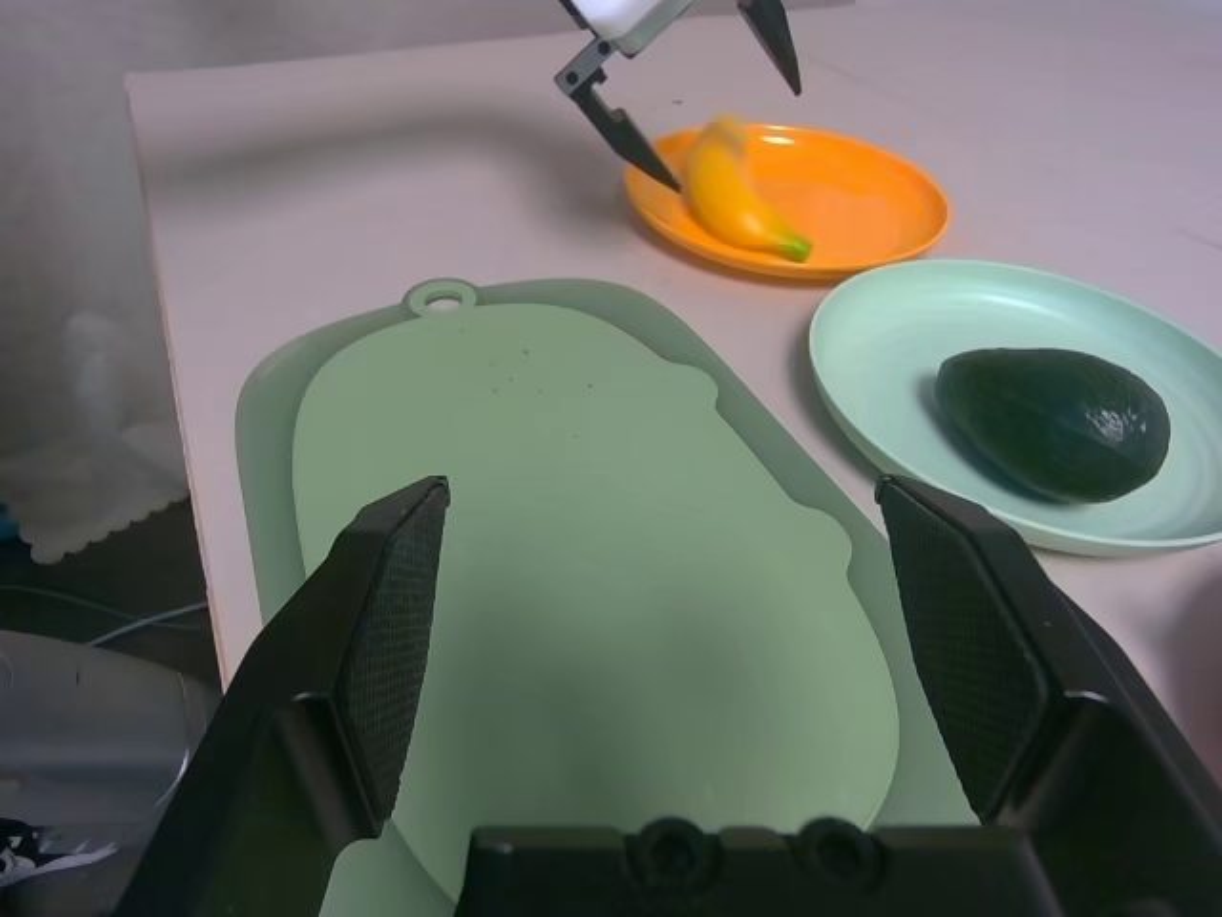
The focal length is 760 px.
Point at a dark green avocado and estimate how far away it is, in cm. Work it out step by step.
Pixel: (1066, 421)
Edges: (1053, 350), (1053, 497)
Size in pixels = 497 - 350 = 147 px
Physical size ~ 5.6 cm
Depth = focal length * physical size / size in pixels = 760 * 5.6 / 147 = 29.0 cm
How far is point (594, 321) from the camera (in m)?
0.372
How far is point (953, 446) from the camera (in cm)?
31.2
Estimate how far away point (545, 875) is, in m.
0.060
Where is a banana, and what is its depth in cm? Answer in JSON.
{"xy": [722, 199], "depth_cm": 43.4}
